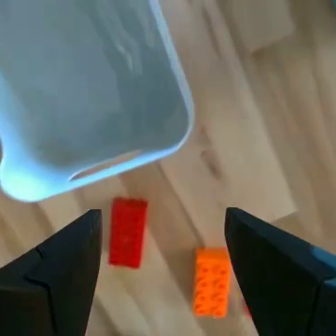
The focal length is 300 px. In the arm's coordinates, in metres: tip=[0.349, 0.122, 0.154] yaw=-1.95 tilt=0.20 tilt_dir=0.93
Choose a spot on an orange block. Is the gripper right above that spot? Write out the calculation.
Orange block: at (213, 278)
Where the gripper would land: (185, 134)
Gap right in the picture ~ 0.033 m
Gap up in the picture ~ -0.130 m
Picture right, in the arm's axes = (cos(yaw), sin(yaw)) = (cos(-1.95), sin(-1.95)) = (-0.370, -0.929)
Picture up, in the arm's axes = (-sin(yaw), cos(yaw)) = (0.929, -0.370)
Move = gap right * picture right + gap up * picture up = 0.033 * (-0.370, -0.929) + (-0.130) * (0.929, -0.370) = (-0.133, 0.017) m
Target = tip + move = (0.349, 0.122) + (-0.133, 0.017) = (0.216, 0.139) m
Length of the move = sqrt((-0.133)**2 + 0.017**2) = 0.134 m
Lined up (within 0.02 m)? 0.134 >= 0.02, so no
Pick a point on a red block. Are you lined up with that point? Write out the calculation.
Red block: at (128, 231)
Where the gripper would land: (185, 134)
Gap right in the picture ~ -0.048 m
Gap up in the picture ~ -0.091 m
Picture right, in the arm's axes = (cos(yaw), sin(yaw)) = (cos(-1.95), sin(-1.95)) = (-0.370, -0.929)
Picture up, in the arm's axes = (-sin(yaw), cos(yaw)) = (0.929, -0.370)
Move = gap right * picture right + gap up * picture up = -0.048 * (-0.370, -0.929) + (-0.091) * (0.929, -0.370) = (-0.067, 0.078) m
Target = tip + move = (0.349, 0.122) + (-0.067, 0.078) = (0.282, 0.200) m
Length of the move = sqrt((-0.067)**2 + 0.078**2) = 0.103 m
Lined up (within 0.02 m)? 0.103 >= 0.02, so no
